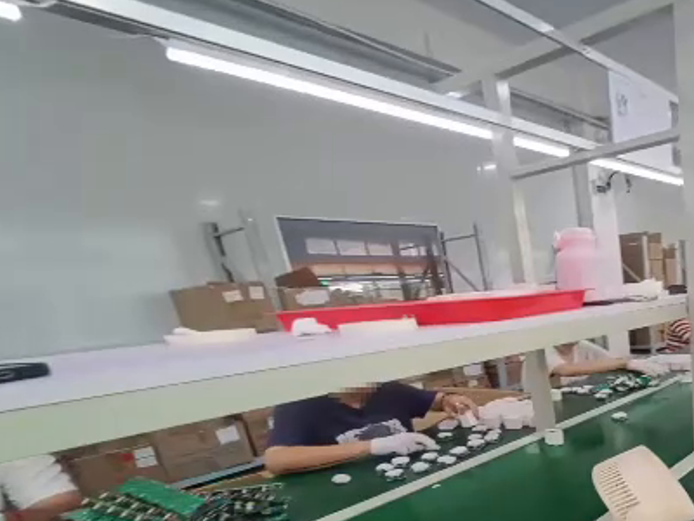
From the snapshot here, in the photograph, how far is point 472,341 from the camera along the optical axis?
0.641 metres

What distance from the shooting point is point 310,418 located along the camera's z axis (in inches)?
58.16

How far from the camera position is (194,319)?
11.868 feet

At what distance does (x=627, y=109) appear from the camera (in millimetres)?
1275

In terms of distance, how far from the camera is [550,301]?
2.513 ft

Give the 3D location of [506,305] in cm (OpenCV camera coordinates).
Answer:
(19.6, 6.3, 71.4)

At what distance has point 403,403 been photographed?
1651 mm

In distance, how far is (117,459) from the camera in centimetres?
351.0

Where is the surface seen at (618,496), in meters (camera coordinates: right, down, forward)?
(0.318, 0.372, 0.567)

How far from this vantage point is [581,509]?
46.21 inches

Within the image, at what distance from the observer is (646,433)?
5.515m
